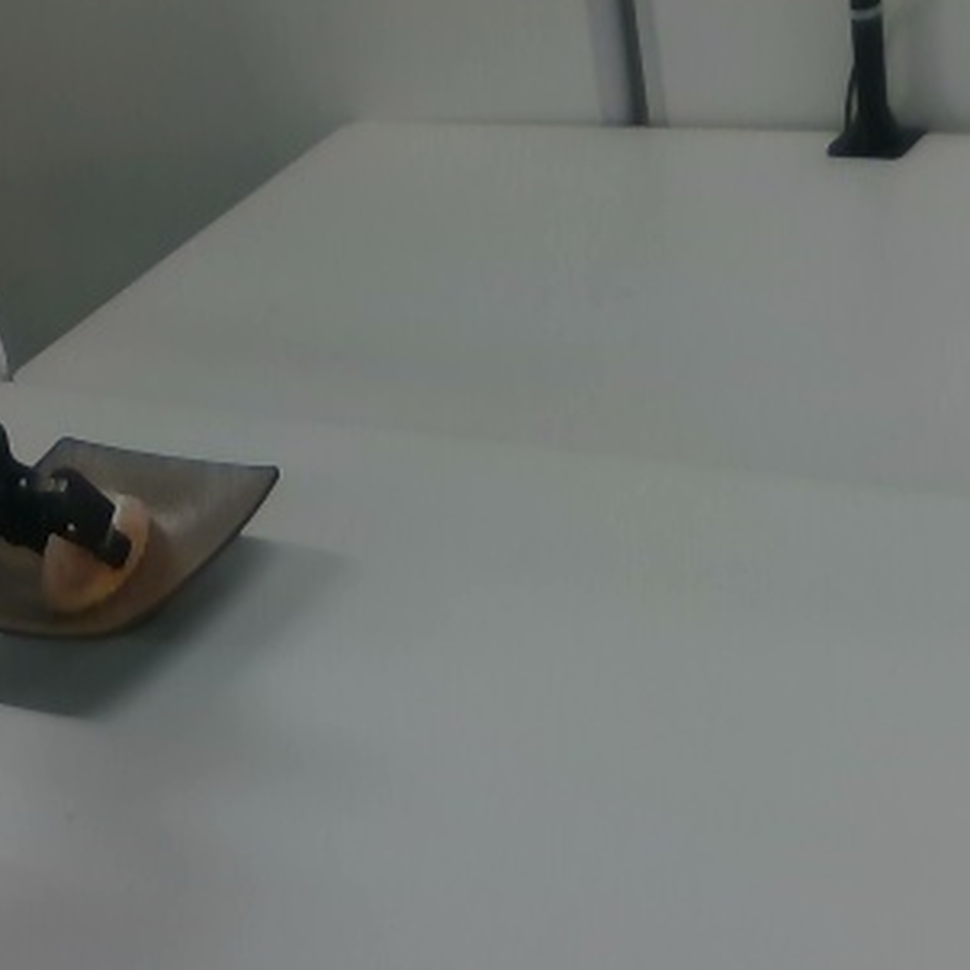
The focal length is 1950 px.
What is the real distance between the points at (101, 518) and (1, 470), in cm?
7.8
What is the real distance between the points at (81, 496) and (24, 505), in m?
0.04
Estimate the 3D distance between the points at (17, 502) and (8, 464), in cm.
3.0
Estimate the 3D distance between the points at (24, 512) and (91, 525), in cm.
4.6
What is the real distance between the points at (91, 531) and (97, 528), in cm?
1.0
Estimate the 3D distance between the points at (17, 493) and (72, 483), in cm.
3.6
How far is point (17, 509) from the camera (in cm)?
128.2
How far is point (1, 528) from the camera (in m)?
1.32
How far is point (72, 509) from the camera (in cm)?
126.2
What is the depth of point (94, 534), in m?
1.29
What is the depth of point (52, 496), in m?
1.25
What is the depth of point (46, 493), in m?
1.26
